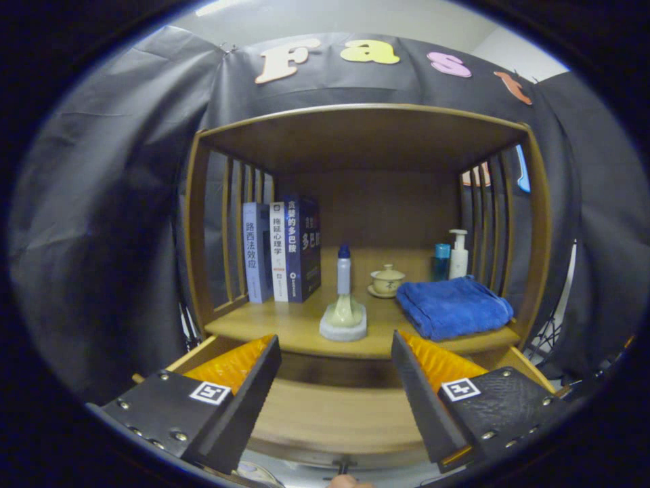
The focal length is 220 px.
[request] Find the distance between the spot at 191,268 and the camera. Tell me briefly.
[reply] Looks like 30.6 cm.
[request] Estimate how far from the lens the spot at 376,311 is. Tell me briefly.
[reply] Close to 42.2 cm.
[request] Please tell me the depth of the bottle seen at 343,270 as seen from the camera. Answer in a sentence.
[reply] That's 51.5 cm.
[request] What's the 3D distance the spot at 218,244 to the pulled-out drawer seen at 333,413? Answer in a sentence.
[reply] The distance is about 62.6 cm.
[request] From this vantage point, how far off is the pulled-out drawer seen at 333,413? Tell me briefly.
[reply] 24.2 cm from the camera.
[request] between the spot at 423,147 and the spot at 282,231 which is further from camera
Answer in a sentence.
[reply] It would be the spot at 282,231.
